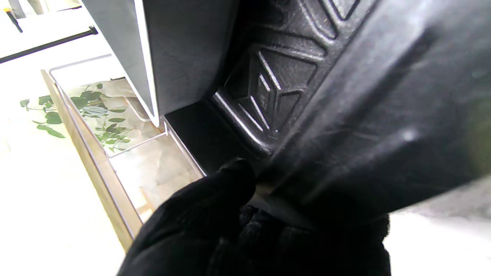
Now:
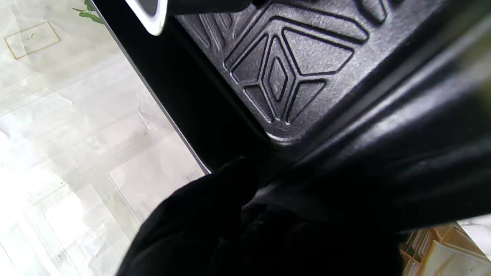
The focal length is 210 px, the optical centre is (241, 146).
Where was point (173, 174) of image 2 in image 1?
out of view
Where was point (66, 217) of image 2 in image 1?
out of view
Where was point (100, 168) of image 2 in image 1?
out of view
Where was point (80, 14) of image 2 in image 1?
[36, 127]
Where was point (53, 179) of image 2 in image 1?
out of view
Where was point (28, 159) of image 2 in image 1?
out of view
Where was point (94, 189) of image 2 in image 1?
out of view
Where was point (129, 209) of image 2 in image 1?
out of view
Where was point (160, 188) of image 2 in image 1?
out of view
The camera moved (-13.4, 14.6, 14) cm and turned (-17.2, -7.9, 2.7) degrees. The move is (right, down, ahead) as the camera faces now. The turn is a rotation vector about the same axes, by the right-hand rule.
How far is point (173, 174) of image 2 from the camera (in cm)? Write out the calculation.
In image 1: out of view, so can't triangulate
Depth ≈ 55.9 cm
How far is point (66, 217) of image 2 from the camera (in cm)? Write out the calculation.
In image 1: out of view, so can't triangulate
Depth ≈ 49.2 cm
